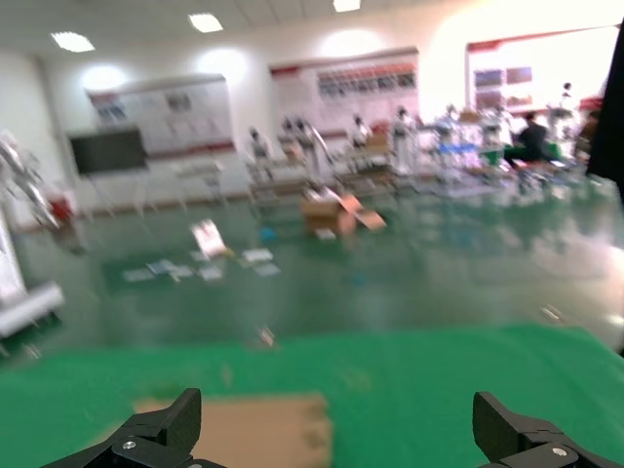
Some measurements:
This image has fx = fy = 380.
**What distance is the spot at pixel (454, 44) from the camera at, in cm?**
626.2 cm

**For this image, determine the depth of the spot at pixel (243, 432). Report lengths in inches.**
21.3 in

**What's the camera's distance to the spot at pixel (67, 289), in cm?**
362.4 cm

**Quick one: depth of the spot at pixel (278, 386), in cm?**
65.5 cm

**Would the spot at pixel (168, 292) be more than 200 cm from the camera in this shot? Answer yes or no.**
yes

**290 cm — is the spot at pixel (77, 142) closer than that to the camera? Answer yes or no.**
no

